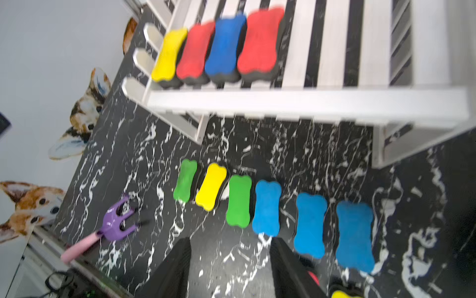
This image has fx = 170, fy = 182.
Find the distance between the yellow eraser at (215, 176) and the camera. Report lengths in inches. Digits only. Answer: 11.4
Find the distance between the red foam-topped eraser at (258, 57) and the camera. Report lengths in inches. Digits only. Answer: 6.1
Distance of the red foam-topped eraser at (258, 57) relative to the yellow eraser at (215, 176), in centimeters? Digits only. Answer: 19.0
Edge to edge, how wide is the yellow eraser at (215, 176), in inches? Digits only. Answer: 1.3
